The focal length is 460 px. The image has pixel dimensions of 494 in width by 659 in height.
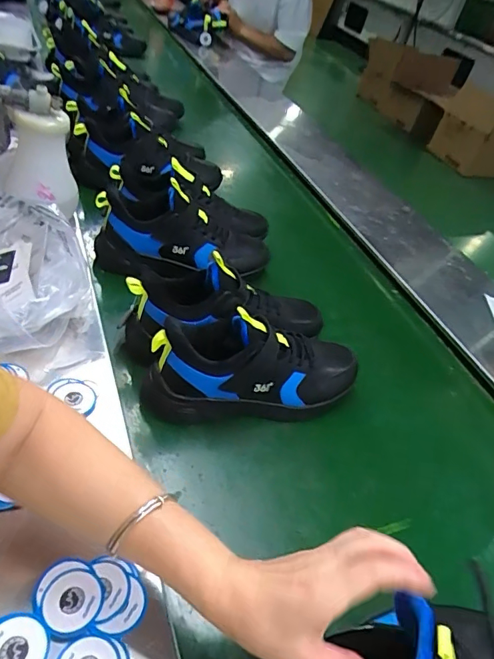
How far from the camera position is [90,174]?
874mm

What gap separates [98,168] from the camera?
86.5cm

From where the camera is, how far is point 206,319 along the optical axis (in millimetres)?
600

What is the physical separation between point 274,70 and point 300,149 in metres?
0.622

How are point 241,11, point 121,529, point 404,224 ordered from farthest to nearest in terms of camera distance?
1. point 241,11
2. point 404,224
3. point 121,529

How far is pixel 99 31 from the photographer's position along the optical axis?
1.388 m

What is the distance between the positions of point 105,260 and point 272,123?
794 mm

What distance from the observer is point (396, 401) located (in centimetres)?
69.9

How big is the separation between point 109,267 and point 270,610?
1.866ft

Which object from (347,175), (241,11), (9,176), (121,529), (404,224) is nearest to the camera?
(121,529)

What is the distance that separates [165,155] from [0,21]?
705 millimetres

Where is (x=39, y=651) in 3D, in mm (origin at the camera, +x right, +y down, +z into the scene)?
(-156, 241, 346)

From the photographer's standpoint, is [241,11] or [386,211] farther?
[241,11]

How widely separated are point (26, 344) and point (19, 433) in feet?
0.610

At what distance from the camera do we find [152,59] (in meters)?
2.007

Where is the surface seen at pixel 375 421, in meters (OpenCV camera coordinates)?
(0.181, 0.130, 0.652)

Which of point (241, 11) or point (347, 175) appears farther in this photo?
point (241, 11)

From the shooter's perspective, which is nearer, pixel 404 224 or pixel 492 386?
pixel 492 386

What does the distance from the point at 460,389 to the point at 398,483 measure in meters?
0.255

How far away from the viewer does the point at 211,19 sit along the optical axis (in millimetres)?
1711

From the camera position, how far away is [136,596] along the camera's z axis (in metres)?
0.398

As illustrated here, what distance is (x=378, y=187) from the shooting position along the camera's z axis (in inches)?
47.19

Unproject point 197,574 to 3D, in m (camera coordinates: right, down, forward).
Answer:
(-0.036, 0.177, 0.335)
